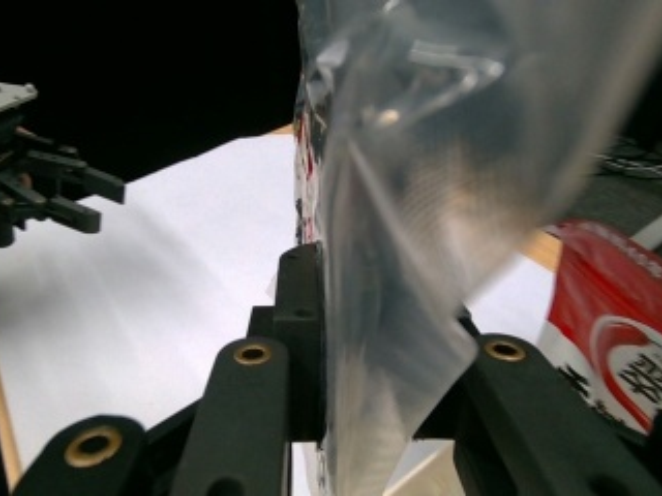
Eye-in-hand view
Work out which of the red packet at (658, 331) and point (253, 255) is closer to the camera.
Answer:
I'd say the red packet at (658, 331).
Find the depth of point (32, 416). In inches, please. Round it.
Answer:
Roughly 15 inches from the viewpoint.
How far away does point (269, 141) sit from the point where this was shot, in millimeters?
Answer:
Somewhere near 710 millimeters.
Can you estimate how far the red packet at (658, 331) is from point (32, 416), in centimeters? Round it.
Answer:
Estimated: 45 centimeters.
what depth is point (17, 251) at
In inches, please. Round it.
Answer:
Looks like 21 inches.
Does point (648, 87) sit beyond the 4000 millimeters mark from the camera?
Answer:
No
